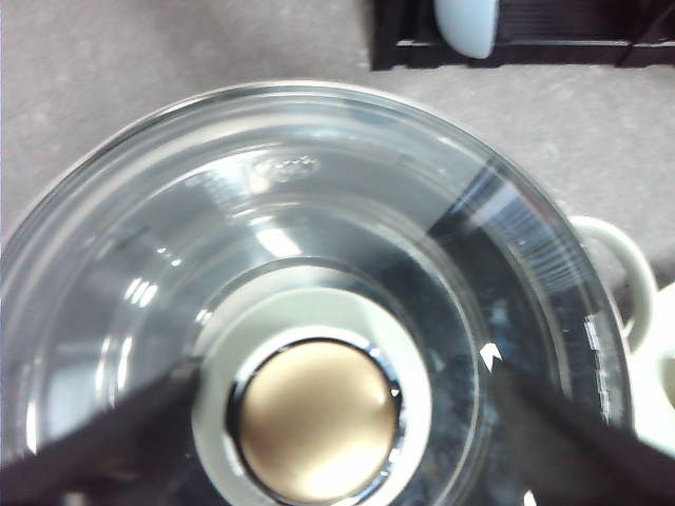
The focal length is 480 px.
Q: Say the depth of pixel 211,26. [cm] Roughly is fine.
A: 34
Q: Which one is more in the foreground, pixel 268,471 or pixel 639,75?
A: pixel 268,471
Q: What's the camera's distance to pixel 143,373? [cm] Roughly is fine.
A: 22
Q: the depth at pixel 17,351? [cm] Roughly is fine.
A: 17
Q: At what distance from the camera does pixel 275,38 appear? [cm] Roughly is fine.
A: 35
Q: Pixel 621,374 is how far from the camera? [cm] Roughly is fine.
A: 18
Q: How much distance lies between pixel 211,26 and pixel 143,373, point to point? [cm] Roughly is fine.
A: 25
